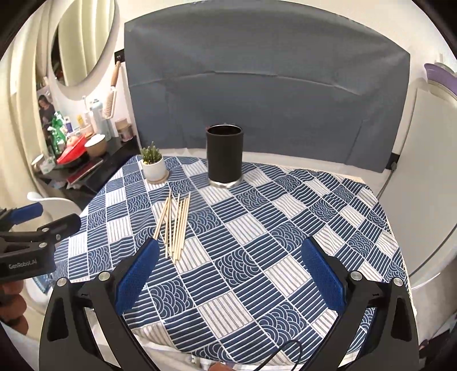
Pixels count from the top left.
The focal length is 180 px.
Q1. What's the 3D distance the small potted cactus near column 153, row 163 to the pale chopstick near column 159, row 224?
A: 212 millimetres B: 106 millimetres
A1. A

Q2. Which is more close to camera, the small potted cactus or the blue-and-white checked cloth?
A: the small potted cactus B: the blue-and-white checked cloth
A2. B

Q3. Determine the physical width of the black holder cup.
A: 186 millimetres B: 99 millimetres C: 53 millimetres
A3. B

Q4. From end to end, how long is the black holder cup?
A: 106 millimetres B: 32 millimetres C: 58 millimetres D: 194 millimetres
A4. D

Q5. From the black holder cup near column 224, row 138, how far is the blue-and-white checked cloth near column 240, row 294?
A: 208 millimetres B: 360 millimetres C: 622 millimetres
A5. B

